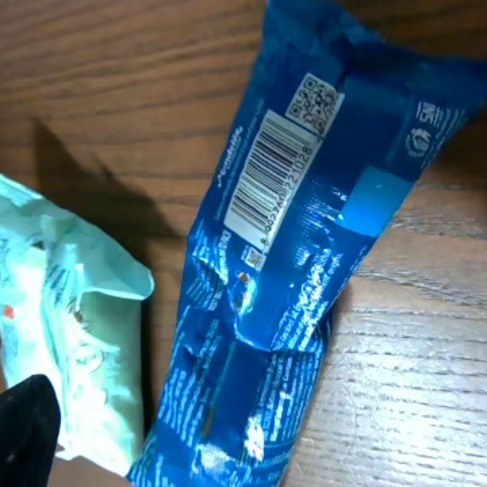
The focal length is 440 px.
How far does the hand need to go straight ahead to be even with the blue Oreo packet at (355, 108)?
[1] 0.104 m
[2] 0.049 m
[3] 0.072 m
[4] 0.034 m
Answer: [4]
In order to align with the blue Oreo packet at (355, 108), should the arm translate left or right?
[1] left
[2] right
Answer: [2]
